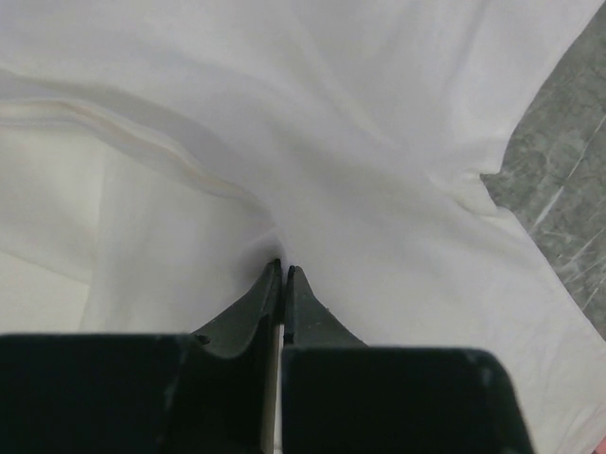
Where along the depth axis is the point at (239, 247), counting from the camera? 190 mm
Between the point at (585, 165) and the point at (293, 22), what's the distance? 231 mm
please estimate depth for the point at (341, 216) 208 mm
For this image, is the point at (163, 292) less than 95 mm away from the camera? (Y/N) N
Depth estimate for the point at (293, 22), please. 170 mm
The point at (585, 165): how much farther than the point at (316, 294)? 42 mm
